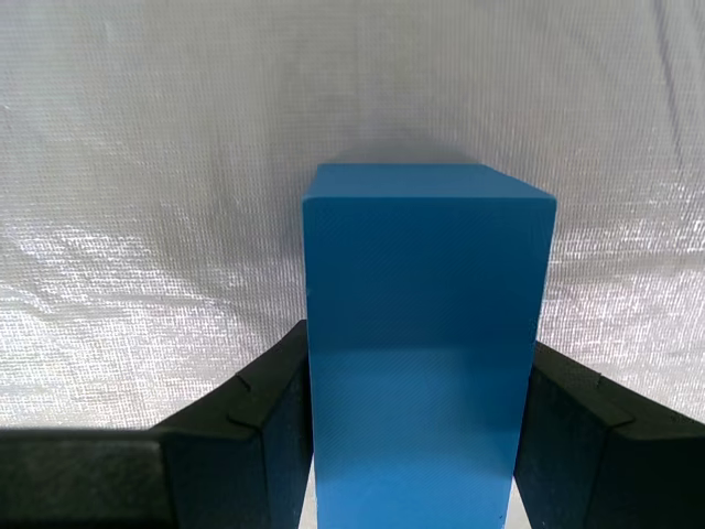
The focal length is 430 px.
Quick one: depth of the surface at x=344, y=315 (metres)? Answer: 0.073 metres
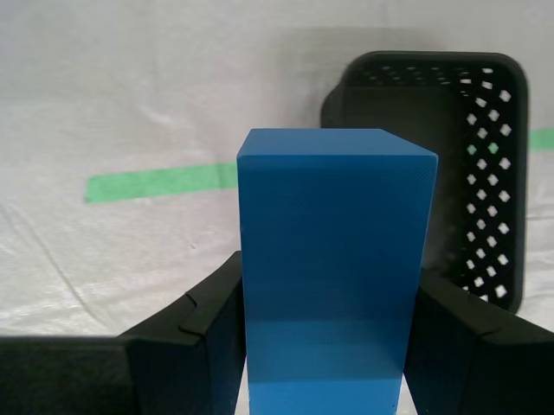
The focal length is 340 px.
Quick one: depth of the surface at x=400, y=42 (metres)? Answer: 0.267 metres
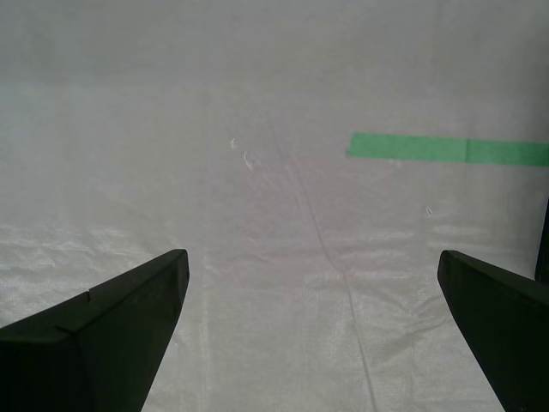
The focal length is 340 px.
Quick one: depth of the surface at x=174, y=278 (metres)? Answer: 0.095 metres
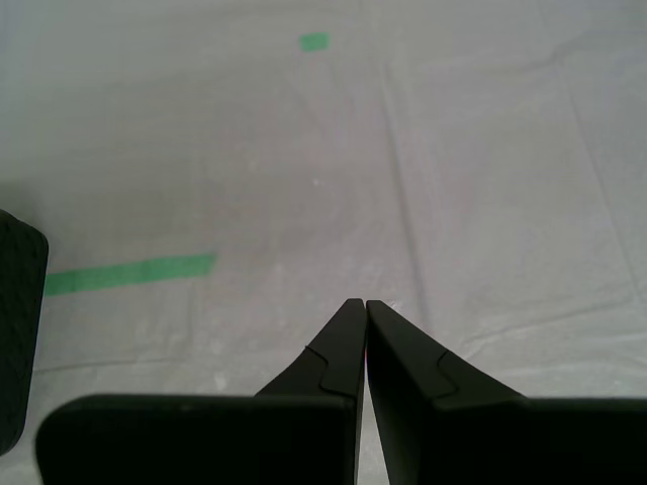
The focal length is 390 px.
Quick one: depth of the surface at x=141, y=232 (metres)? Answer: 0.326 metres
